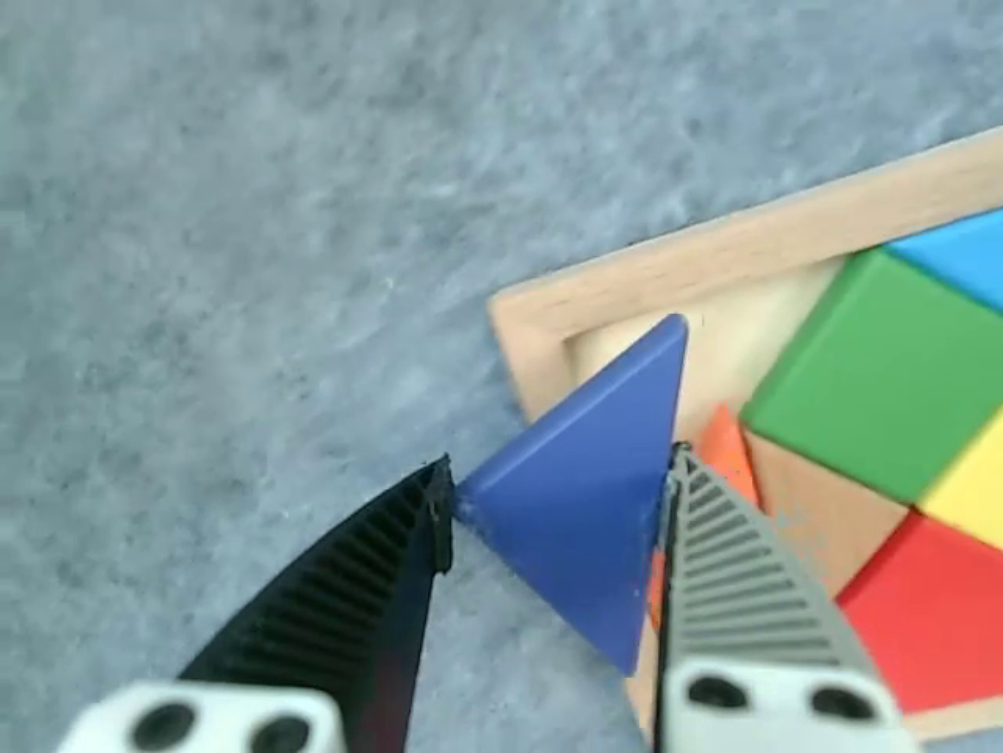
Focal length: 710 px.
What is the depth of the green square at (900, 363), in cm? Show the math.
Actual span ≈ 3.5 cm
Endpoints: (831, 468), (950, 289)
Span in the image = sqrt((950 - 831)^2 + (468 - 289)^2) = 215 px
Distance = focal length * actual span / span in the image = 710 * 3.5 / 215 = 11.6 cm
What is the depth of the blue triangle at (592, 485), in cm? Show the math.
Actual span ≈ 3.0 cm
Endpoints: (481, 467), (660, 496)
Span in the image = sqrt((660 - 481)^2 + (496 - 467)^2) = 181 px
Distance = focal length * actual span / span in the image = 710 * 3.0 / 181 = 11.8 cm
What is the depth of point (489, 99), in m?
0.115
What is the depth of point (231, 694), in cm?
7.6
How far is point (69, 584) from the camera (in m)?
0.160
